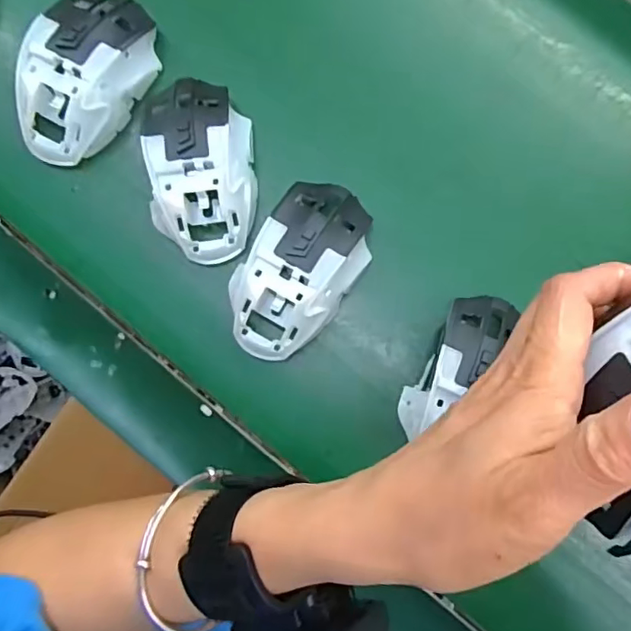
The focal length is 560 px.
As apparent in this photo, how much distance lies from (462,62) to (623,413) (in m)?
0.375

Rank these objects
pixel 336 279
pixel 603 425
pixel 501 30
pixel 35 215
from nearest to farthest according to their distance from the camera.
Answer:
pixel 603 425, pixel 336 279, pixel 35 215, pixel 501 30

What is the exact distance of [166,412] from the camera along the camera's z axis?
35.4 cm

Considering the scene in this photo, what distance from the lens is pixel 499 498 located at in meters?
0.155

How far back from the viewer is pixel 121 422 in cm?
35.1

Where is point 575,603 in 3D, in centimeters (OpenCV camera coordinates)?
(16.8, 18.6, 34.4)

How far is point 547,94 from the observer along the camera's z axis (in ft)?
1.400

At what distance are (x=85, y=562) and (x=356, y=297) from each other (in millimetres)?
209

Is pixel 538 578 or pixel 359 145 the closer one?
pixel 538 578

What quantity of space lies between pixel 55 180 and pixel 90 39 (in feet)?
0.295

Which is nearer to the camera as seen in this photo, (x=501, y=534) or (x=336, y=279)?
(x=501, y=534)

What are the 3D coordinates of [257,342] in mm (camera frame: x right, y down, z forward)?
(-34, 17, 351)

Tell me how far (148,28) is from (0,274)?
184 mm

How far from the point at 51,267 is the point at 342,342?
19.0cm

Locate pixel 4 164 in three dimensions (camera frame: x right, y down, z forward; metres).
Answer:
(-0.201, -0.099, 0.384)

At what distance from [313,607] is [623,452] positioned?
0.145 metres

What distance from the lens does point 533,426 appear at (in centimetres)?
16.5

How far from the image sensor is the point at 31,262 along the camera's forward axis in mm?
369

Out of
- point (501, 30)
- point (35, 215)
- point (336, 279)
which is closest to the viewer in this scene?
point (336, 279)

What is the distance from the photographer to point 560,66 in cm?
41.7

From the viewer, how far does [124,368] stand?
0.361 m

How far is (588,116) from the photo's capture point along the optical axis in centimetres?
42.1

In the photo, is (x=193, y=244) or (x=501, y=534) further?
(x=193, y=244)
